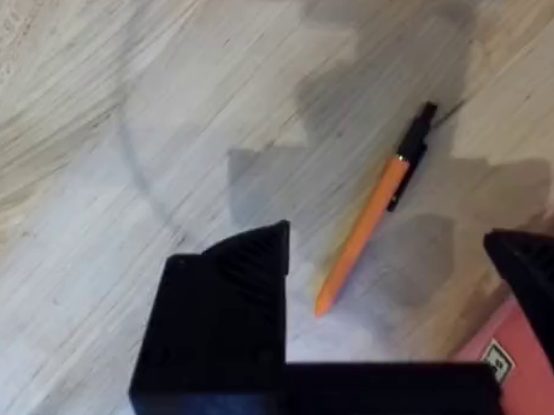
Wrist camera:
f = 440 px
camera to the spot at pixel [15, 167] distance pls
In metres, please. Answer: 0.28 m
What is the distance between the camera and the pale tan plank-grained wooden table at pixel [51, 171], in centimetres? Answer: 28 cm
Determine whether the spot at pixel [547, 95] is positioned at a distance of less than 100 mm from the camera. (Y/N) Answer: N
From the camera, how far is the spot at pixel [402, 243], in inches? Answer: 10 in
